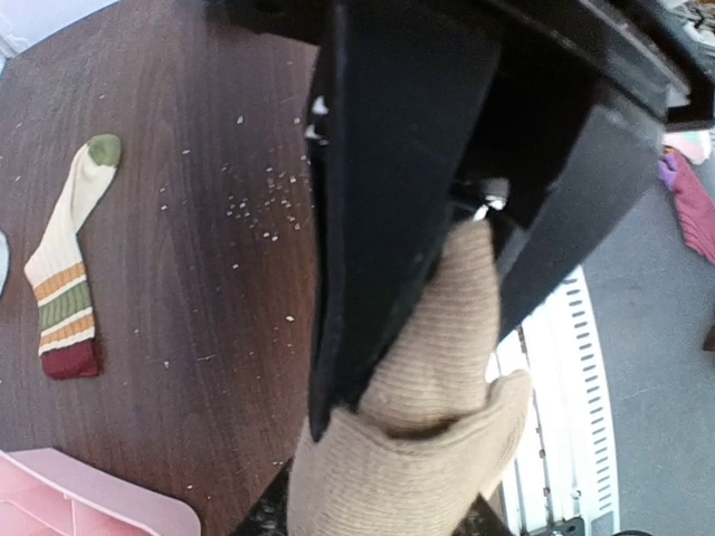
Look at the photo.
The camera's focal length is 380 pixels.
Gripper's leading side when heading for the striped sock located at (x=56, y=273), camera view: left or right? left
Pick the item nearer the photo's left edge: the striped sock located at (x=56, y=273) or the tan ribbed sock located at (x=400, y=468)? the striped sock
If I tell someone to run a cable straight from the camera to one object, which needs less cable, the tan ribbed sock located at (x=400, y=468) or the striped sock located at (x=56, y=273)? the tan ribbed sock
